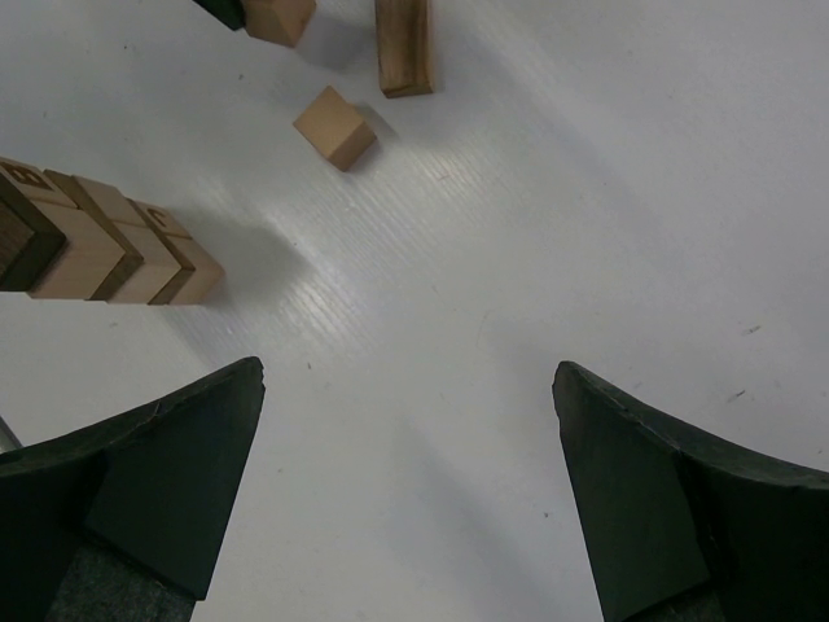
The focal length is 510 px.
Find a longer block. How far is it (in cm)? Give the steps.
Position in the image: (395, 25)
Edge pixels: (378, 49), (430, 47)
Size in the image = sqrt((430 - 378)^2 + (49 - 47)^2) = 52 px
Real size: about 2.9 cm
Depth = focal length * real size / size in the image = 510 * 2.9 / 52 = 28.4 cm
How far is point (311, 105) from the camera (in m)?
0.278
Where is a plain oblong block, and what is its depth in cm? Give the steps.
Position in the image: (329, 123)
Edge pixels: (310, 105), (362, 154)
Size in the image = sqrt((362 - 310)^2 + (154 - 105)^2) = 71 px
Real size: about 3.9 cm
Depth = focal length * real size / size in the image = 510 * 3.9 / 71 = 28.0 cm
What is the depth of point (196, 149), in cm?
32.0
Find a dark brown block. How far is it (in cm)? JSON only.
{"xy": [33, 242], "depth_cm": 19.0}
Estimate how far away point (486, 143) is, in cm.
29.2
